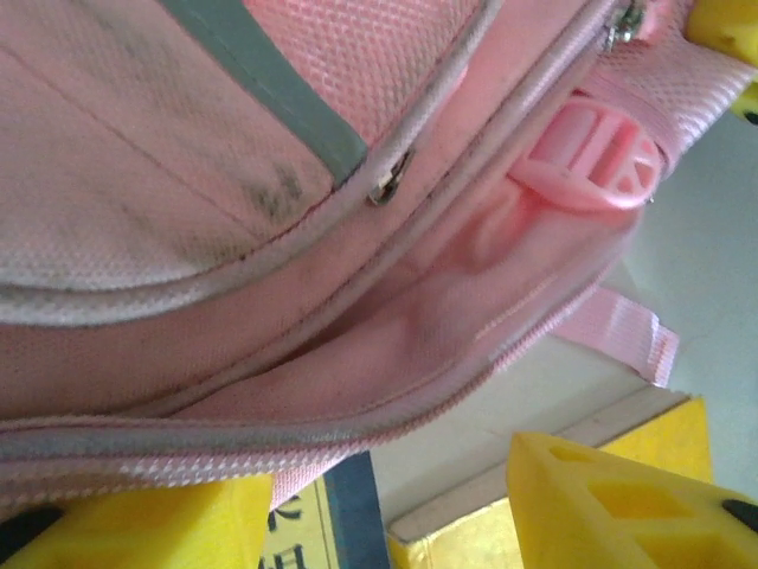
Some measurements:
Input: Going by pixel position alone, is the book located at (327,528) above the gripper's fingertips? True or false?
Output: False.
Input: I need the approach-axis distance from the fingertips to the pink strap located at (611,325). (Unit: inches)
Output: Roughly 4 inches.
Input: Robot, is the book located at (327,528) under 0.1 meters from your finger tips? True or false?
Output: True.
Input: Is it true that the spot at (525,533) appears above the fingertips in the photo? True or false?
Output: False.
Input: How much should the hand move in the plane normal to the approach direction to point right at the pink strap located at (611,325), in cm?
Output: Right 10 centimeters, then down 3 centimeters.
